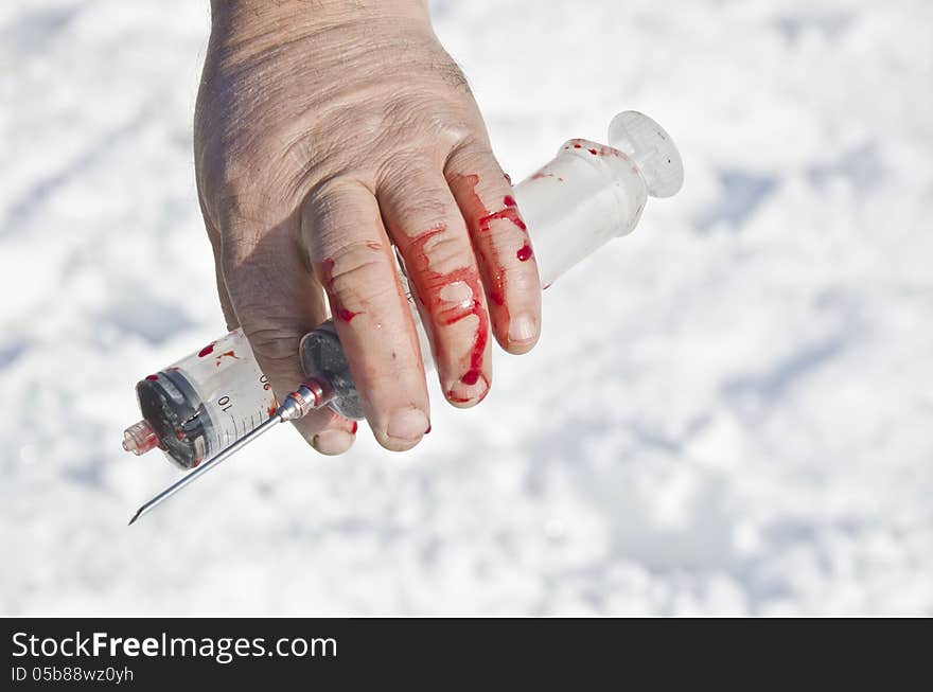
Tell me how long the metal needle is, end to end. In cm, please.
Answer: 6.8
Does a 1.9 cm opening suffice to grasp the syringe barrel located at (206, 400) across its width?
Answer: No
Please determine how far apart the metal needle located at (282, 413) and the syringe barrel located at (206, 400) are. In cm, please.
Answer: 5.0
